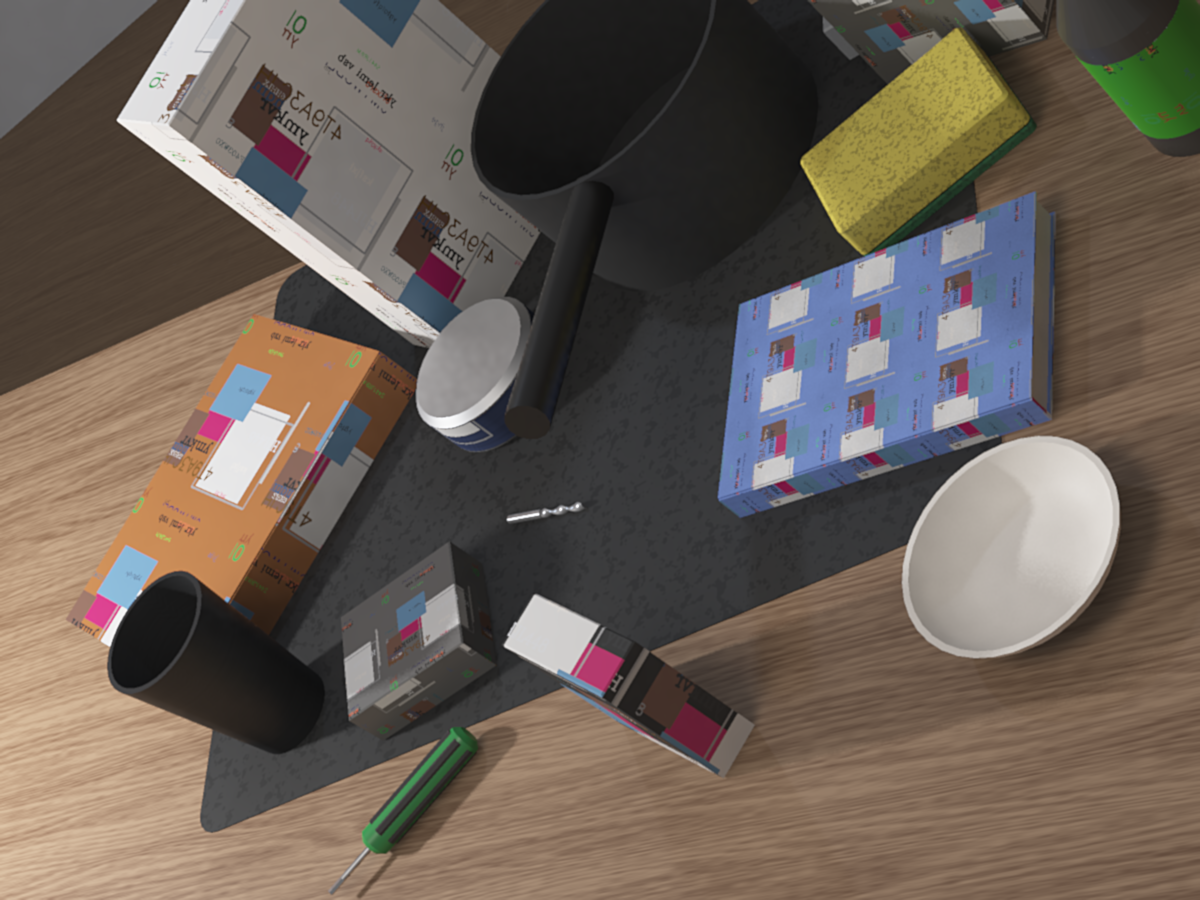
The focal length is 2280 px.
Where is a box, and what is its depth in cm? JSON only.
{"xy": [628, 684], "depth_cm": 98.3}
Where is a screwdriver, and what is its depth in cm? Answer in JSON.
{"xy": [415, 795], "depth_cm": 114.0}
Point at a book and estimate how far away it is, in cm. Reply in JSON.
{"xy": [893, 358], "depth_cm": 106.6}
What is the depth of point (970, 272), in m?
1.06
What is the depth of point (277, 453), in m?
1.35
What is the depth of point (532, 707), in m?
1.14
